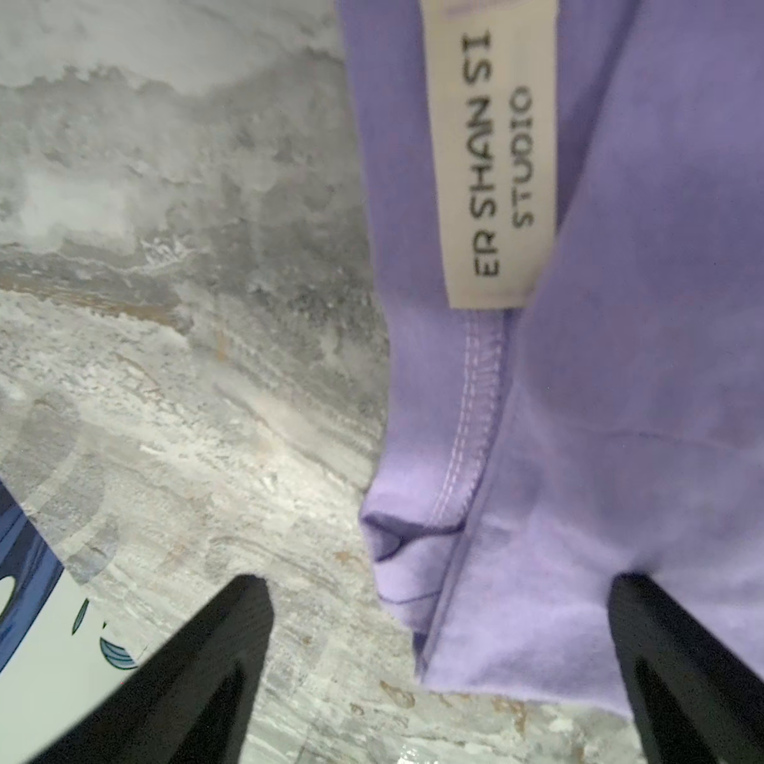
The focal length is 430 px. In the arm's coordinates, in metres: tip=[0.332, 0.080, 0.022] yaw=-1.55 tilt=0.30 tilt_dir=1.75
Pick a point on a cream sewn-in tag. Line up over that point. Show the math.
Cream sewn-in tag: pixel (489, 151)
Where the gripper would land: (454, 556)
Gap right in the image ≈ 0.004 m
Gap up in the image ≈ 0.084 m
Image right, in the arm's axes = (cos(yaw), sin(yaw)) = (cos(-1.55), sin(-1.55)) = (0.021, -1.000)
Image up, in the arm's axes = (-sin(yaw), cos(yaw)) = (1.000, 0.021)
Move = gap right × image right + gap up × image up = 0.004 × (0.021, -1.000) + 0.084 × (1.000, 0.021) = (0.084, -0.002) m
New position = tip + move = (0.332, 0.080) + (0.084, -0.002) = (0.416, 0.078) m
Distance to move = √(0.084² + (-0.002)²) = 0.084 m
Lined up before moving (within 0.02 m)? 0.084 ≥ 0.02, so no
